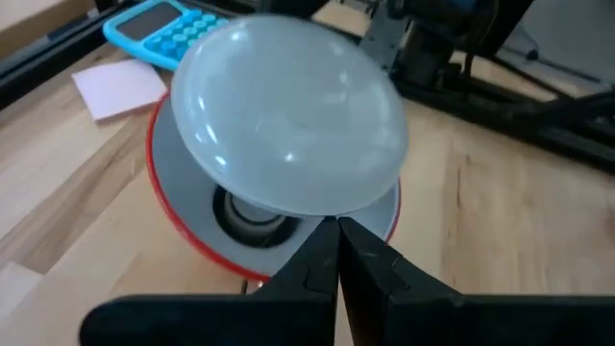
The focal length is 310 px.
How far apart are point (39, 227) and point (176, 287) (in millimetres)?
117

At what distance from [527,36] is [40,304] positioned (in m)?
2.769

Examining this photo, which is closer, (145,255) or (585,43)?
(145,255)

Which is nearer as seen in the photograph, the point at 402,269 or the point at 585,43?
the point at 402,269

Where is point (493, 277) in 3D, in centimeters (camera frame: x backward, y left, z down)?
(-27.3, -16.2, 8.9)

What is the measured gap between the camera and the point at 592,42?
221.3 centimetres

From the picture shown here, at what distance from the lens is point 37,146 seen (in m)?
0.274

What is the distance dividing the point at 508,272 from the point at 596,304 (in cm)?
29.4

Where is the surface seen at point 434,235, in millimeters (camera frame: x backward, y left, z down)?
(-288, -116, 56)

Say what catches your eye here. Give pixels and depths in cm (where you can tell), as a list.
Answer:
- bulb [287, 130]: 11.6 cm
- red shade [183, 226]

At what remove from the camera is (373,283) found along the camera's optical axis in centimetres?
6.6

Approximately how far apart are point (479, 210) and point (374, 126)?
245 millimetres

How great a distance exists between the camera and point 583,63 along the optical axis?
2048mm

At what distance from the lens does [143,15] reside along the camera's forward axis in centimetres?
37.2

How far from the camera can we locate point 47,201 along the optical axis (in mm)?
247

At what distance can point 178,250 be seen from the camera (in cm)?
24.2

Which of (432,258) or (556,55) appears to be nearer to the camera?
(432,258)

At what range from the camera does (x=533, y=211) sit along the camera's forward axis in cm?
32.5
